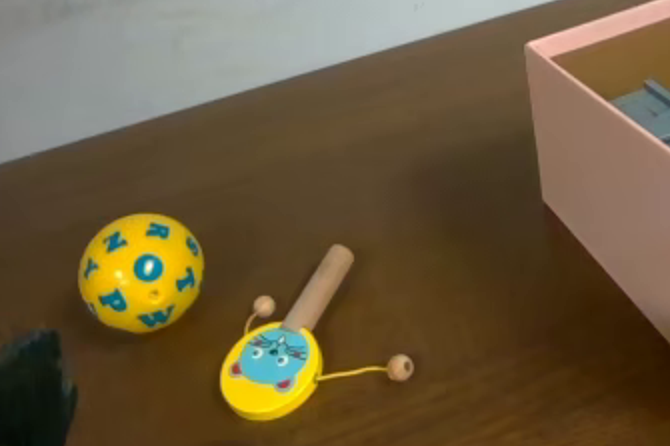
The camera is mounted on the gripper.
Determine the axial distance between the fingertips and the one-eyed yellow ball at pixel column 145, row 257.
19.8 cm.
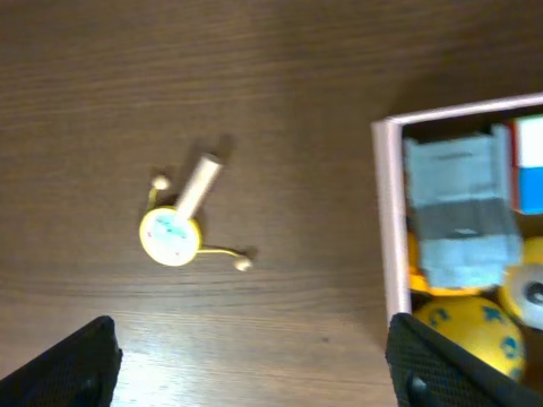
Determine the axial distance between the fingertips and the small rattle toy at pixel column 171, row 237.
18.6 cm.
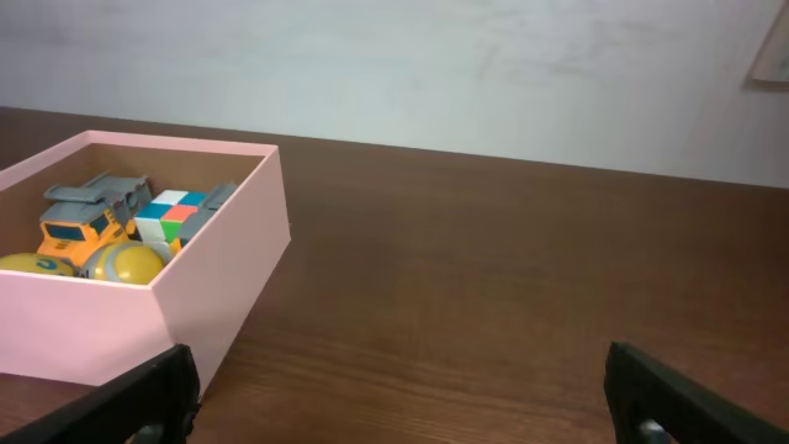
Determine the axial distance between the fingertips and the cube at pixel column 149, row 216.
24.6 cm.
